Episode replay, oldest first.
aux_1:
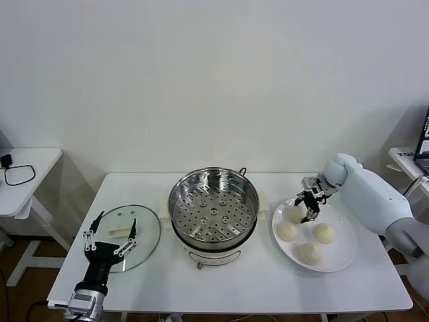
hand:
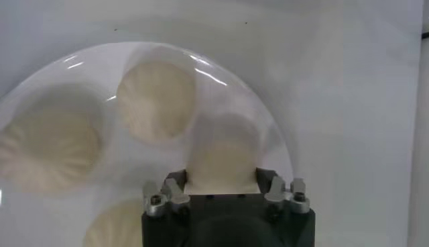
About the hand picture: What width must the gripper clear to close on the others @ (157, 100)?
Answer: About 7.6 cm
